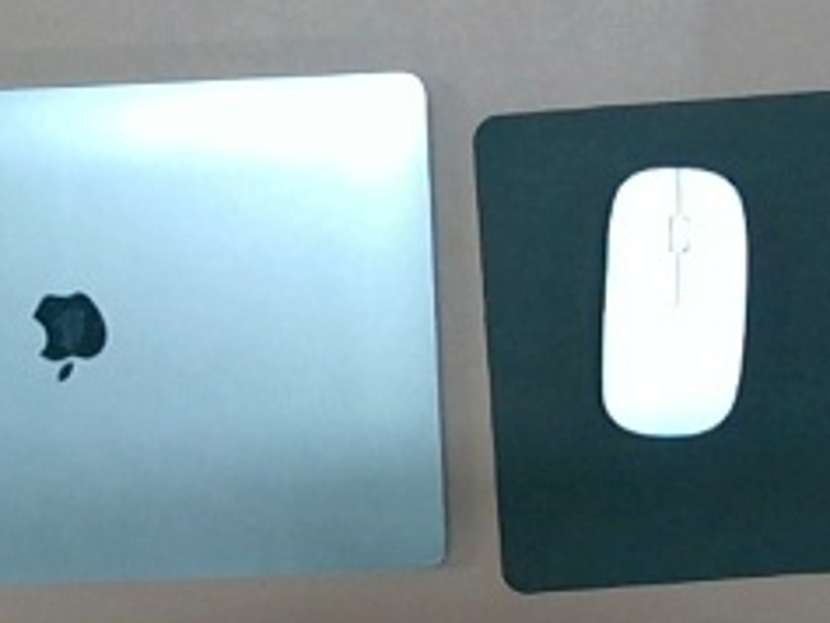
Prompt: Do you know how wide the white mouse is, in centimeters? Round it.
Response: 6 centimeters.

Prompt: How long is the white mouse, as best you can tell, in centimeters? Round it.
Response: 11 centimeters.

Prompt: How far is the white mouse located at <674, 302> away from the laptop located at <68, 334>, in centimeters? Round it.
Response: 26 centimeters.

